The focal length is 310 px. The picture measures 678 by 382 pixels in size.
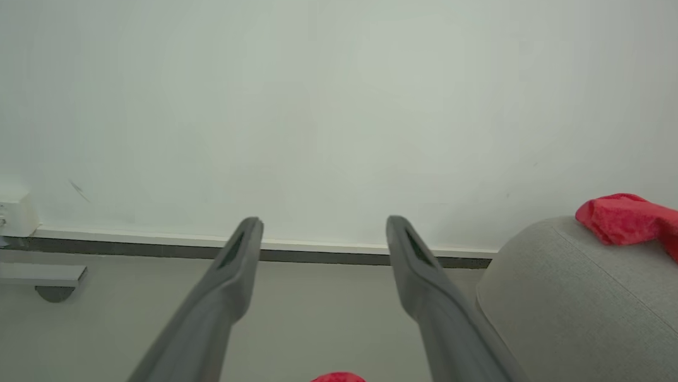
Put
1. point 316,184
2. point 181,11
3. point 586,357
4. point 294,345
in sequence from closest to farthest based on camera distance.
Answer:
point 586,357, point 181,11, point 294,345, point 316,184

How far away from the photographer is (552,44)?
26.05 inches

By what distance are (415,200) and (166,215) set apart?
60.3 cm

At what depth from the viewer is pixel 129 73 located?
0.53m

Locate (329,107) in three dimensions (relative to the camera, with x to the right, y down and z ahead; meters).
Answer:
(-0.020, -0.171, 0.638)

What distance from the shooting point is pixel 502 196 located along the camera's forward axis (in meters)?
0.84

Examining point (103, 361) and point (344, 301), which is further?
point (344, 301)

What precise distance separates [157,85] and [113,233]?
0.37m

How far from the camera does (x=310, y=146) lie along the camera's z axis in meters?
0.67

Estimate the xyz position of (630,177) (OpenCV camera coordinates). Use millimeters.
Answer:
(817, -38, 889)

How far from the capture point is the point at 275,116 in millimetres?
623

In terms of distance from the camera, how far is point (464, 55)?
64.0 cm

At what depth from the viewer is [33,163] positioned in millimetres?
564

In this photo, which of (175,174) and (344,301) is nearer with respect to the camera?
(175,174)

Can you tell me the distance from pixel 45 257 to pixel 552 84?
1204 millimetres

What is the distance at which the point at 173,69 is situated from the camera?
0.54 metres

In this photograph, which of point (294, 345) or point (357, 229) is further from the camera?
point (357, 229)

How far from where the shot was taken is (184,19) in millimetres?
512

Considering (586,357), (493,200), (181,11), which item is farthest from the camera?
(493,200)

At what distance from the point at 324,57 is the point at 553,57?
19.31 inches

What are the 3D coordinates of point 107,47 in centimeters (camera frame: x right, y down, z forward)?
(-40.4, -25.1, 50.5)

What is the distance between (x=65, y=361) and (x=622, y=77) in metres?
1.28

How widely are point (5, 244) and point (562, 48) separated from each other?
1.28m
